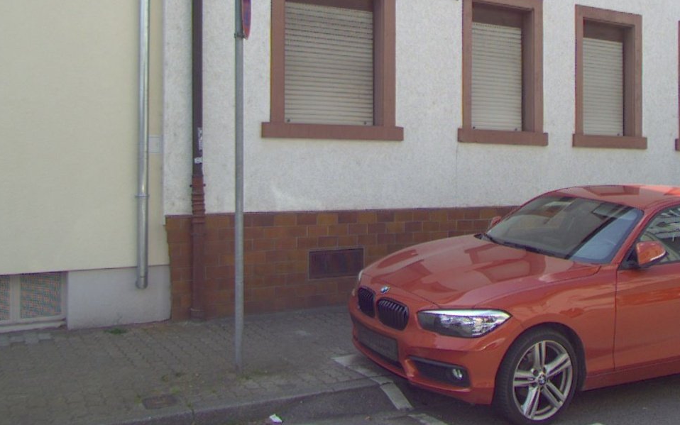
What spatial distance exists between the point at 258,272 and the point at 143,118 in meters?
1.89

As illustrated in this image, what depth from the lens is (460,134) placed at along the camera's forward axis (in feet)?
27.5

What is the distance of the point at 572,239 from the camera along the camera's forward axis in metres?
6.60

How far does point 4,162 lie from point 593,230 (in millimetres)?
5337

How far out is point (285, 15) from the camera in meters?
7.47

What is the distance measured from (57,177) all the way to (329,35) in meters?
3.24

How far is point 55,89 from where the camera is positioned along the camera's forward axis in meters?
6.35

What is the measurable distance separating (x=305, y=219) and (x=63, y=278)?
8.07 feet

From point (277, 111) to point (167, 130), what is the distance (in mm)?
1209

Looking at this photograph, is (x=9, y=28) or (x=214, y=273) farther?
(x=214, y=273)

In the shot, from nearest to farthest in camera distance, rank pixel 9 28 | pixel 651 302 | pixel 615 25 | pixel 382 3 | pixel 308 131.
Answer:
pixel 651 302 < pixel 9 28 < pixel 308 131 < pixel 382 3 < pixel 615 25

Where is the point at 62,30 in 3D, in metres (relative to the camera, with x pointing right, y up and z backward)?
(-2.57, 1.61, -6.33)

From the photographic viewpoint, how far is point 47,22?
6.27m

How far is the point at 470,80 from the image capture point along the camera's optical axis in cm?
870

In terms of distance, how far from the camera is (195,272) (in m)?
6.81

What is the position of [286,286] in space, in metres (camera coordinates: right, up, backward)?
(-0.57, -0.74, -7.39)

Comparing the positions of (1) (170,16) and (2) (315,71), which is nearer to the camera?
(1) (170,16)

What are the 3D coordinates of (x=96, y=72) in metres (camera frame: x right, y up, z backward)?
(-2.31, 1.27, -6.51)

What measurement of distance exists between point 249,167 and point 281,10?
1703 mm

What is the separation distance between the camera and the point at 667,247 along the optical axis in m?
5.58

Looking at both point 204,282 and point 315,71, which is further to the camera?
point 315,71

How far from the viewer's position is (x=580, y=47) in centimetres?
963

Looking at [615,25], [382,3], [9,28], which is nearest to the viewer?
[9,28]
